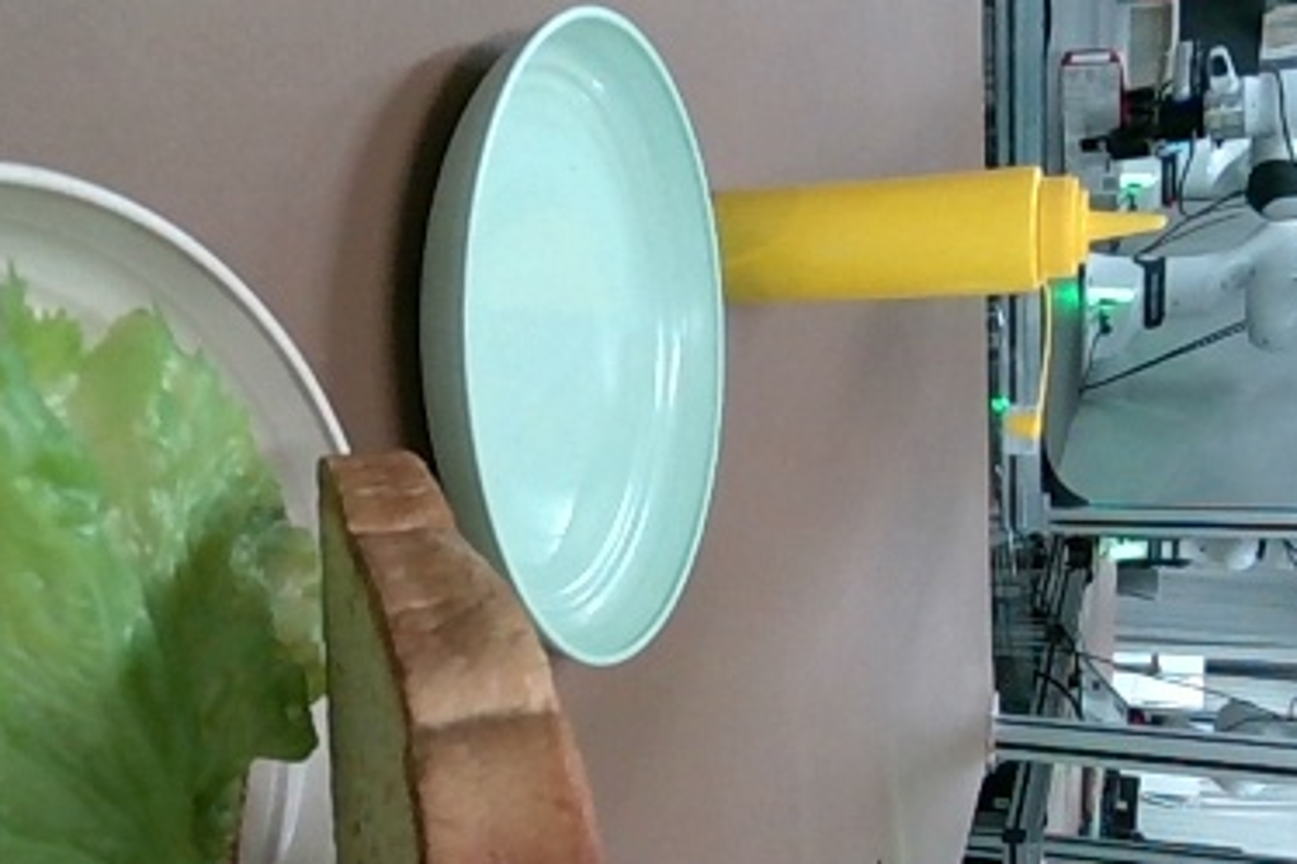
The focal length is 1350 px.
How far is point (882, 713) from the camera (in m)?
0.972
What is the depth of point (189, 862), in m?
0.207
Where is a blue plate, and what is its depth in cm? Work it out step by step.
Location: (573, 289)
Edges: (573, 12), (573, 657)
Apparent span = 657 - 12 = 645 px
True span ≈ 19.1 cm
Distance from the camera = focal length × true span / apparent span = 1350 × 19.1 / 645 = 40.0 cm
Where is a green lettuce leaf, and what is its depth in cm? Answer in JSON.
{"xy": [32, 661], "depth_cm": 18.4}
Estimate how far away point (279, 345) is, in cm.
27.0
